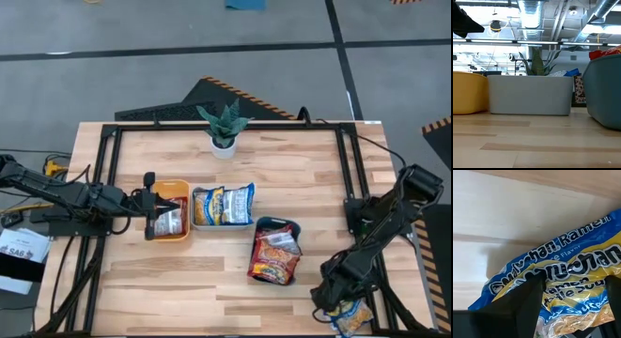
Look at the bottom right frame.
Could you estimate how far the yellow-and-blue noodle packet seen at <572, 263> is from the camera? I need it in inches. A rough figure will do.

4 inches.

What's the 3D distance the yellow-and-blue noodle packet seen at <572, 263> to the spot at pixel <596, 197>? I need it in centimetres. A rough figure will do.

5 centimetres.

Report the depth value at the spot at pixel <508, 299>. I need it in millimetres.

69 millimetres.

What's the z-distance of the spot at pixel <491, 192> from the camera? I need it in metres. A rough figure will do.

0.09 metres.

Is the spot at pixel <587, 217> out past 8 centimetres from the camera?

Yes.

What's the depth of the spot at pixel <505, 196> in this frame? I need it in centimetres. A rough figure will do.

9 centimetres.

